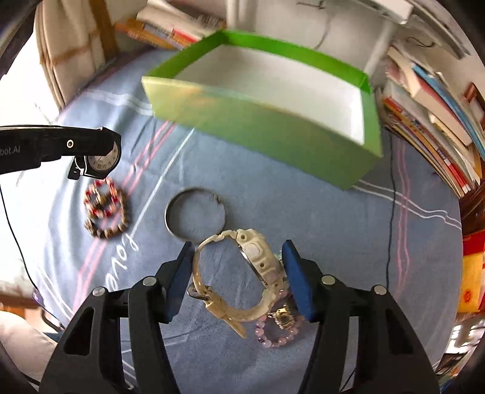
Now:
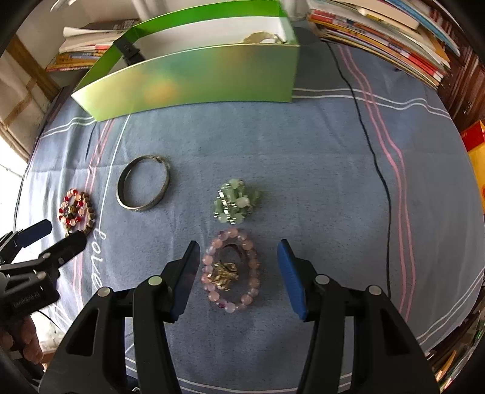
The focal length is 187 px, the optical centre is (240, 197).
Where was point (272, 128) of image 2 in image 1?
[325, 211]
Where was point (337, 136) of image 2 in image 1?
[369, 235]
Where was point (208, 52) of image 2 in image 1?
[308, 126]
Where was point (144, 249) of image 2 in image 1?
hidden
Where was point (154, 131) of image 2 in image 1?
[218, 165]
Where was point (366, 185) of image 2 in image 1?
[374, 281]
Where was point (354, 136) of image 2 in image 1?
[381, 238]
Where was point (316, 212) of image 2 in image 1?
hidden
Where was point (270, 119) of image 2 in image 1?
[326, 201]
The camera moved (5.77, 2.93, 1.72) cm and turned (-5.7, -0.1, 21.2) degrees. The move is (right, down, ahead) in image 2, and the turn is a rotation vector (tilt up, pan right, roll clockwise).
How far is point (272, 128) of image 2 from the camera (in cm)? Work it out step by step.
Same point in image 1: (325, 211)
Lens distortion: too large to triangulate
Depth by eye ~ 17.0 cm
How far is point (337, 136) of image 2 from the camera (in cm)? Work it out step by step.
Same point in image 1: (369, 235)
Lens distortion: too large to triangulate
Depth by eye ~ 16.1 cm
